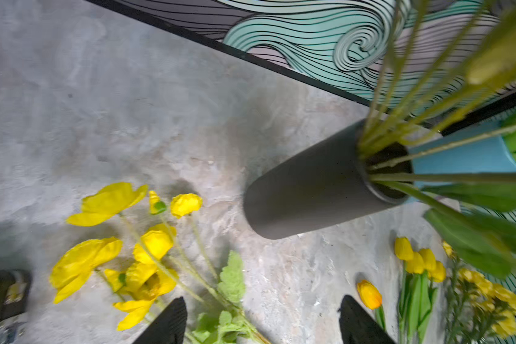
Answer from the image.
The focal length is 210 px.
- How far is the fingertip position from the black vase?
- 0.111 m
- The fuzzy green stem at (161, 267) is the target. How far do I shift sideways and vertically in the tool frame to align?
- 0.120 m to the left, 0.102 m down
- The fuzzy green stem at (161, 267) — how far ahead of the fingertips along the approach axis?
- 0.115 m
